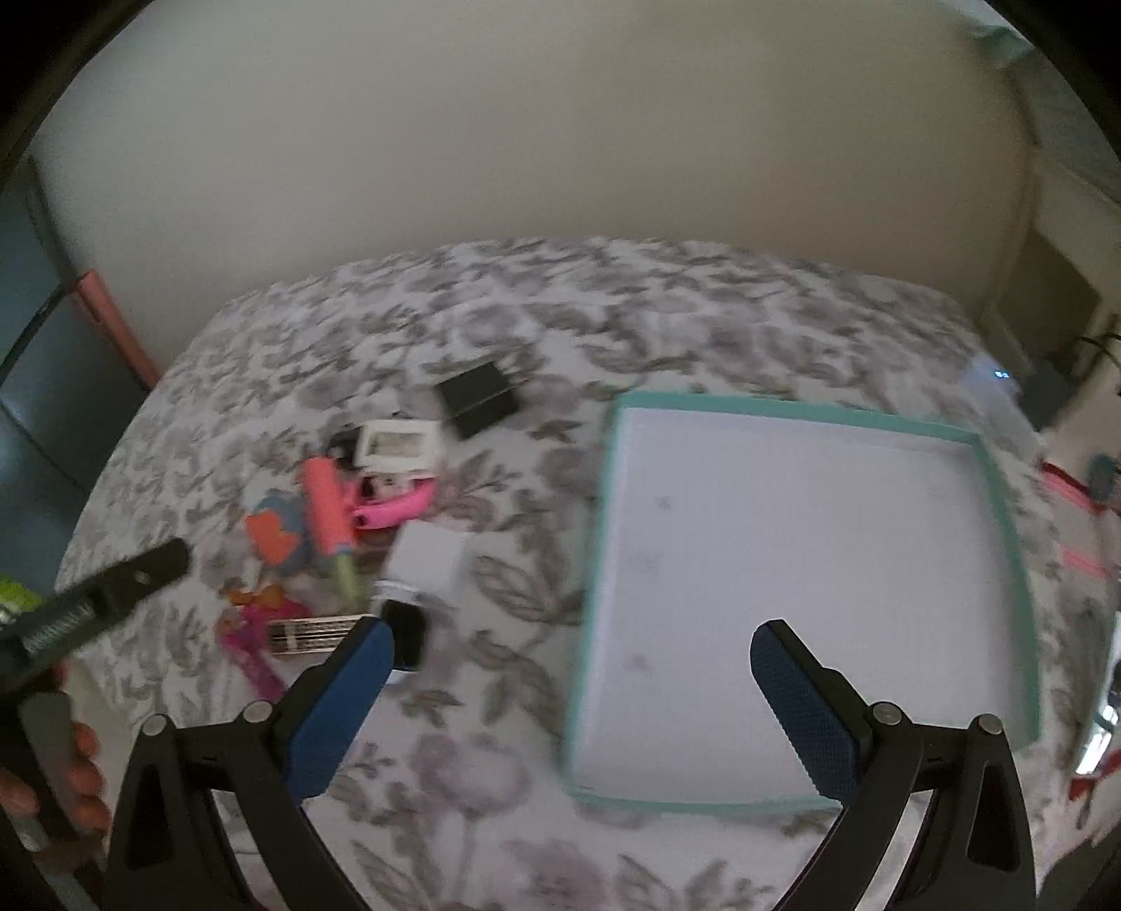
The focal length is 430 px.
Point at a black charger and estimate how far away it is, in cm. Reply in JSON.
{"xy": [480, 396], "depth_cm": 28.9}
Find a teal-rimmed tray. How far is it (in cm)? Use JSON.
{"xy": [792, 410], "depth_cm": 25.0}
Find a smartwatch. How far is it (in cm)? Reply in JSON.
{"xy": [406, 631], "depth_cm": 20.3}
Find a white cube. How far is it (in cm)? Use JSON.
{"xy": [431, 564], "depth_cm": 22.5}
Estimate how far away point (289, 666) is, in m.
0.22
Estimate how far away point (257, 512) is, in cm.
27.2
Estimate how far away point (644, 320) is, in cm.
33.7
